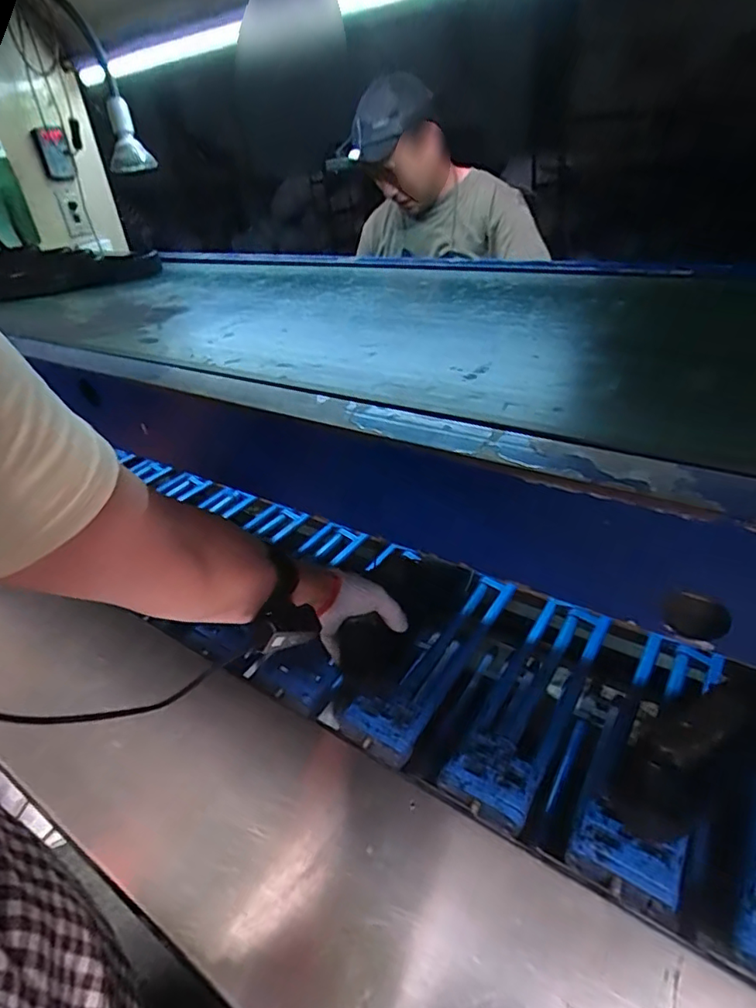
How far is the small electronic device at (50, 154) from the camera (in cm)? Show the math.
Edge pixels: (44, 126), (64, 182)
Physical span ≈ 13.5 cm
Apparent span = √((64 − 44)² + (182 − 126)²) = 59 px
Focal length ≈ 550 px
Distance from the camera = focal length × physical span ÷ apparent span = 550 × 13.5 ÷ 59 = 125.8 cm
